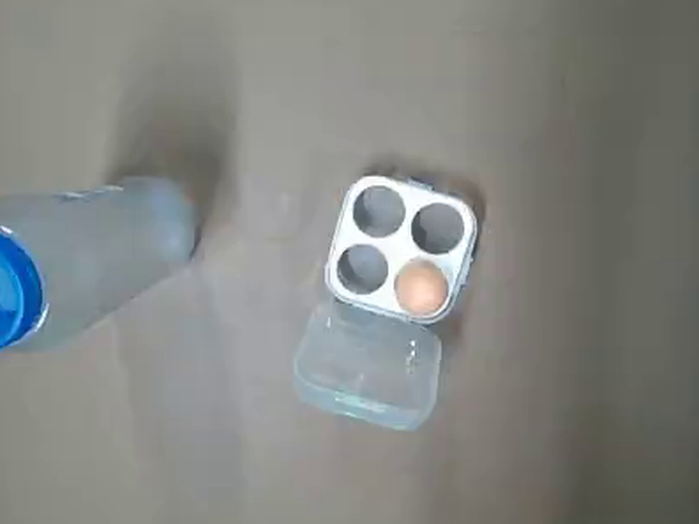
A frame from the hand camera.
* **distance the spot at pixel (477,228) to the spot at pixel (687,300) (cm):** 18.1
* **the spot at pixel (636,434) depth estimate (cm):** 57.3
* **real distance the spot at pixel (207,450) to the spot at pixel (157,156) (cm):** 26.1
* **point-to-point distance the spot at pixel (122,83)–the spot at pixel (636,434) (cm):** 51.5
